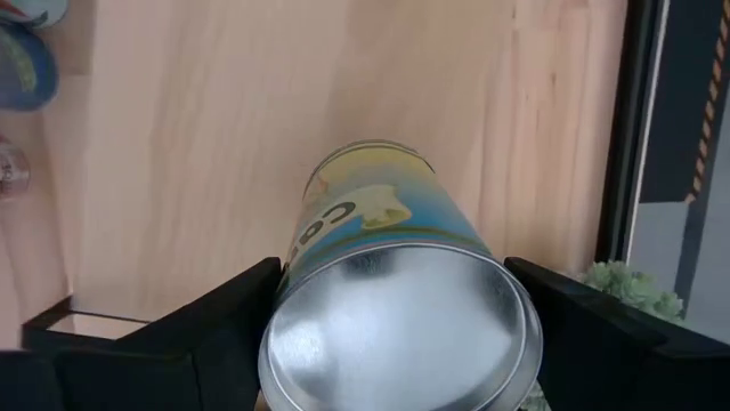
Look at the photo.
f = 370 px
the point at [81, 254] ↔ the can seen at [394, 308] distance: 19.3 centimetres
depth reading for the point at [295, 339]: 8.0 centimetres
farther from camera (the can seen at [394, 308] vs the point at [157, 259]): The point at [157, 259]
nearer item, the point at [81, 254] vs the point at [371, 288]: The point at [371, 288]
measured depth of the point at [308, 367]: 8.2 centimetres
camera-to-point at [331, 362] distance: 8.2 centimetres
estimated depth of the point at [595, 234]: 38.4 centimetres
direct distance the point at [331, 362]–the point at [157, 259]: 15.4 centimetres
